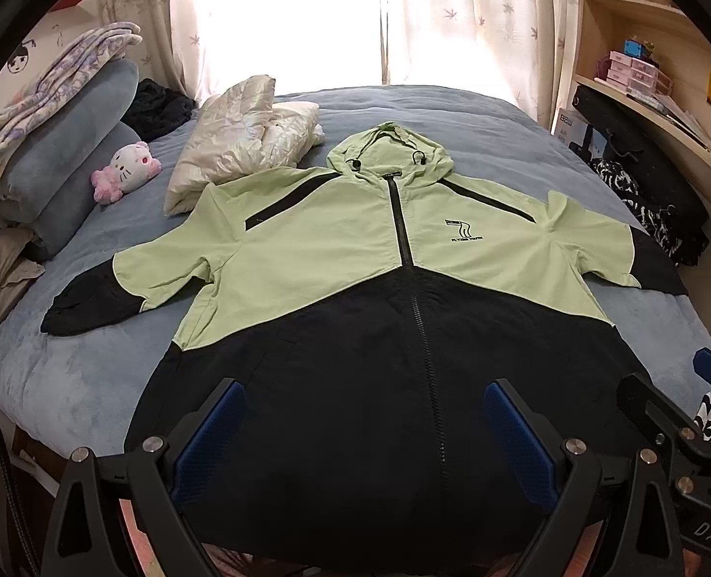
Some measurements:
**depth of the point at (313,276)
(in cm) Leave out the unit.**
37.4

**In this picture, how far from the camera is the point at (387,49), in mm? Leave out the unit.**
1037

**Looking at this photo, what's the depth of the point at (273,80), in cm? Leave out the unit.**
49.8

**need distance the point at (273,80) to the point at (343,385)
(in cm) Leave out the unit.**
60.1

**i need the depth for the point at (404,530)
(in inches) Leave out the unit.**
6.4

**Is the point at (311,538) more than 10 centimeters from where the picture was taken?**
Yes

